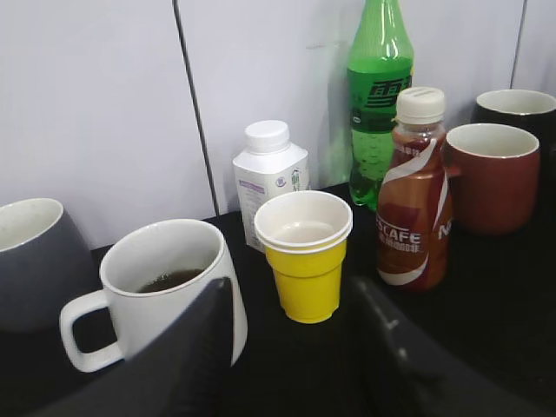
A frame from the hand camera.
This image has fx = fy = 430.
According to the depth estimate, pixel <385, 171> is 416 mm from the camera.
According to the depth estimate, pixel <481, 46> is 493 mm from the camera.
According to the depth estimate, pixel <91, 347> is 321 mm from the camera.
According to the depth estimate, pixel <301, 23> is 408 mm from the camera.
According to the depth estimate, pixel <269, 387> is 277 mm from the camera.
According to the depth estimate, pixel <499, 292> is 331 mm from the camera.
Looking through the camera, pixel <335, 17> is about 417 mm away.
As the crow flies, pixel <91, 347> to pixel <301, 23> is 331 mm.
